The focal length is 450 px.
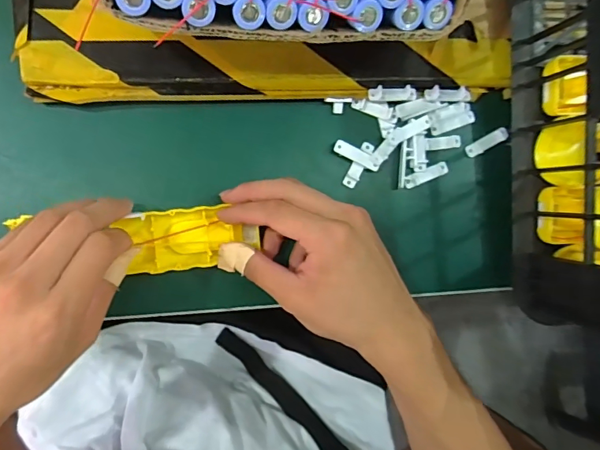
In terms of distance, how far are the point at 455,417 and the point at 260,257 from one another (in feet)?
0.581

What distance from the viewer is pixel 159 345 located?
518 millimetres

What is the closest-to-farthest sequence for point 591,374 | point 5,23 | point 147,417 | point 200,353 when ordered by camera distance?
point 5,23 → point 147,417 → point 200,353 → point 591,374

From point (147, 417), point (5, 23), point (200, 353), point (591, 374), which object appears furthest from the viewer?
point (591, 374)

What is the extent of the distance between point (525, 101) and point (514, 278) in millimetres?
133

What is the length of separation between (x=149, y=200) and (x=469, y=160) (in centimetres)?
25.0

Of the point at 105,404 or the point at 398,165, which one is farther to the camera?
the point at 105,404

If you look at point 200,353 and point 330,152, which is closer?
point 330,152

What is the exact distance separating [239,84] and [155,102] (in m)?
0.061

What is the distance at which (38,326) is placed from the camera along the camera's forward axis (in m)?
0.214

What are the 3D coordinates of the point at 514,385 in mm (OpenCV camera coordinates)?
(558, 420, 1225)

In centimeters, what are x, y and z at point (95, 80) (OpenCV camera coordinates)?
(-13.7, -9.7, 29.5)

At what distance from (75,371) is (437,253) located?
1.249 feet

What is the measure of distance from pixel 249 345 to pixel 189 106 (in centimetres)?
30.0

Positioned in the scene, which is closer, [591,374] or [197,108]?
[197,108]

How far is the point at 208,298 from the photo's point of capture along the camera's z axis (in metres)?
0.330

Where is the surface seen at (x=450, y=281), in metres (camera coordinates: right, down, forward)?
(0.117, 0.044, 0.363)

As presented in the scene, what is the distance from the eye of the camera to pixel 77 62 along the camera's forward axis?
0.954 ft

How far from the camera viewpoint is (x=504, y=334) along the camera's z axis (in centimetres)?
120.6

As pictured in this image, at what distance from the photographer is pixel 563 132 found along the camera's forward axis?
34.5cm

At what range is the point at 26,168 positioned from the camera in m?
0.303

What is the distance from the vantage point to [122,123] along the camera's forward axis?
12.37 inches

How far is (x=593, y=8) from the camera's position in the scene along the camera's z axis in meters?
0.289
